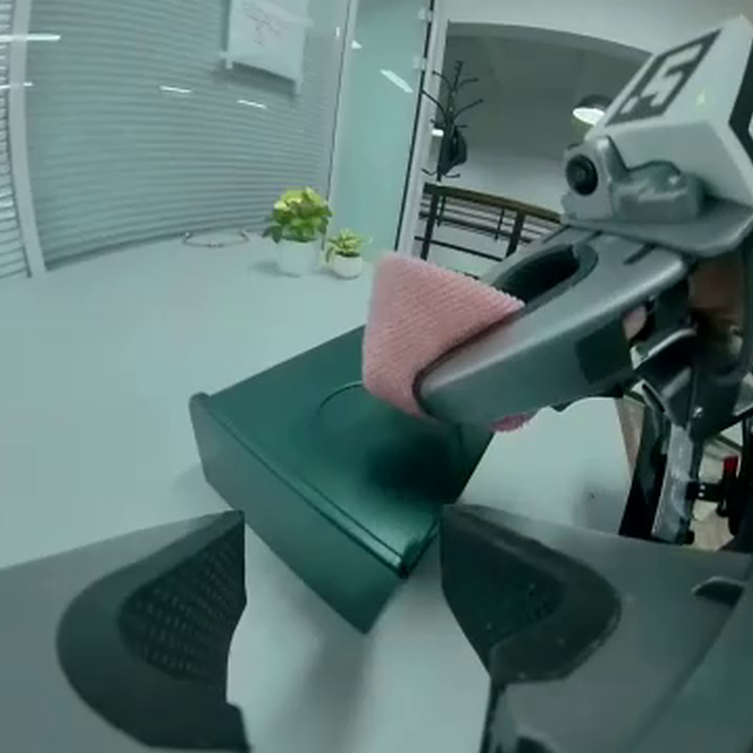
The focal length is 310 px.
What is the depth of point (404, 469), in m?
0.144
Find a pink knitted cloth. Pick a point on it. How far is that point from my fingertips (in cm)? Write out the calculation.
Where the fingertips would meet: pixel (358, 503), depth: about 11.0 cm
Pink knitted cloth: pixel (427, 308), depth: about 10.9 cm
Ahead = object depth - fingertip depth = 10.9 - 11.0 = -0.1 cm
Right of the fingertips: about 2.5 cm
Down from the fingertips: about -7.1 cm
Distance = sqrt(ahead^2 + right^2 + down^2) = sqrt((-0.1)^2 + 2.5^2 + (-7.1)^2) = 7.5 cm
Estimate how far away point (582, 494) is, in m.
0.211
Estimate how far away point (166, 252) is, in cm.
65.0
